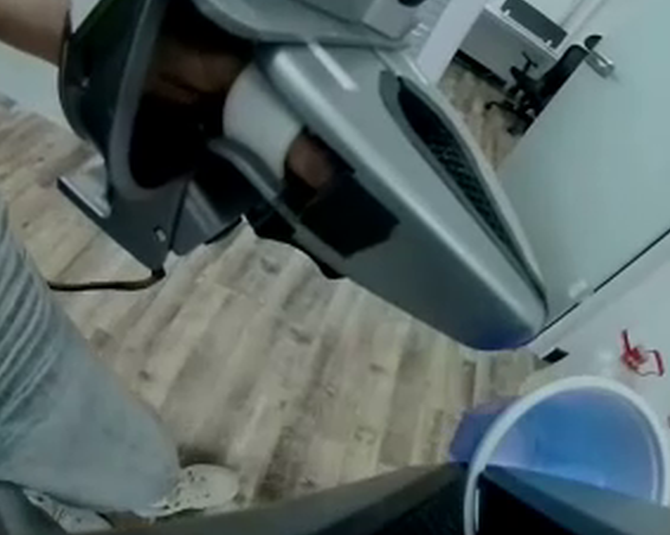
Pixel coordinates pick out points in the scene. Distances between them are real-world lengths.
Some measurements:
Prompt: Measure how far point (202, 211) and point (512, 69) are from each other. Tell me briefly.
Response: They're about 359.8 centimetres apart.

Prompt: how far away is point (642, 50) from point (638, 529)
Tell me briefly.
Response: Straight line: 159.2 centimetres.

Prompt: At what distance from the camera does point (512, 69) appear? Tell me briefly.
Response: Roughly 279.1 centimetres from the viewpoint.

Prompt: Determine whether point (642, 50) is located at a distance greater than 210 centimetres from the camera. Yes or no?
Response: No

